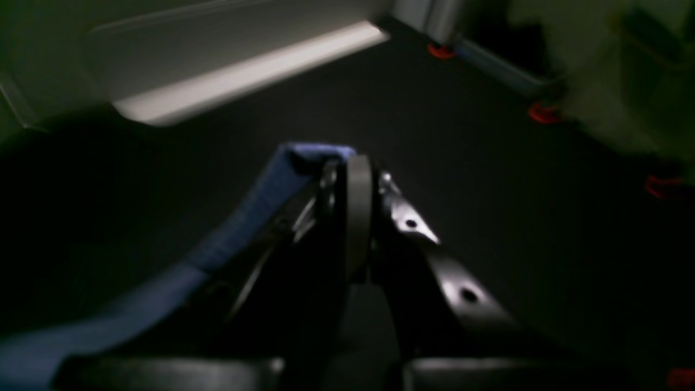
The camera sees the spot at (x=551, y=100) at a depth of 0.528 metres.
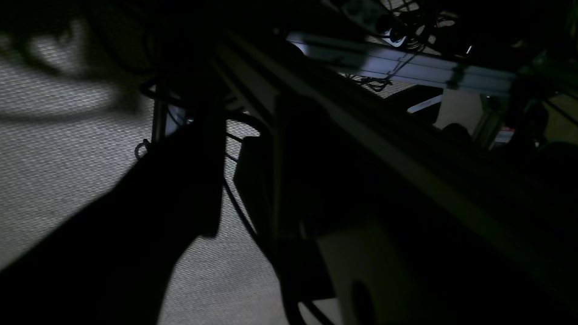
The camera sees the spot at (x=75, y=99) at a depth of 0.563 metres.
